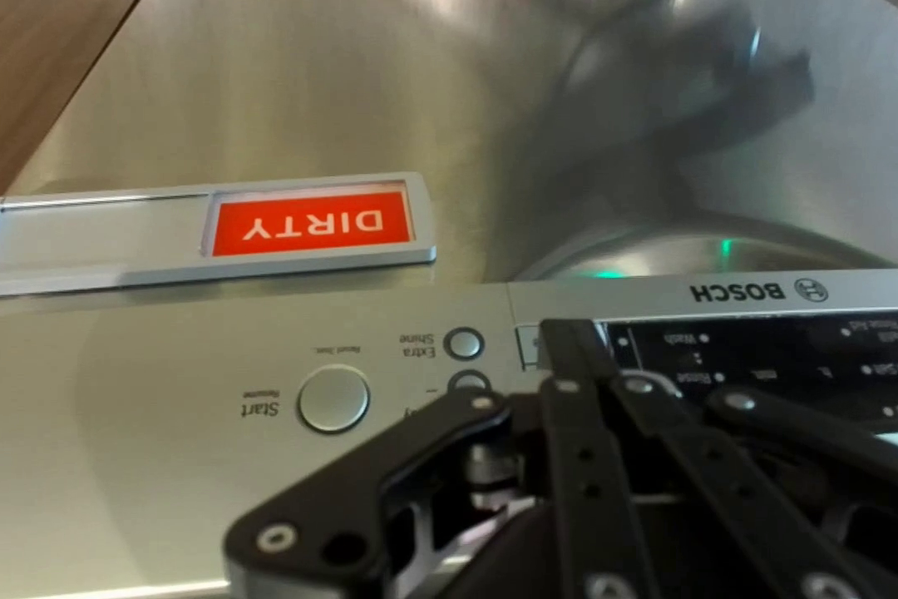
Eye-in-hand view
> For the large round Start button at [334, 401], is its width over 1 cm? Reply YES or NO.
YES
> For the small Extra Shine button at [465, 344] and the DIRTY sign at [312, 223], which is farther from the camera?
DIRTY sign
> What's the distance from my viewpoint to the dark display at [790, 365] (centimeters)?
19.9
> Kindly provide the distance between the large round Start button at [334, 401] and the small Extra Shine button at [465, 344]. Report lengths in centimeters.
4.4
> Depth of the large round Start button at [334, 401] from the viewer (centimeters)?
17.9
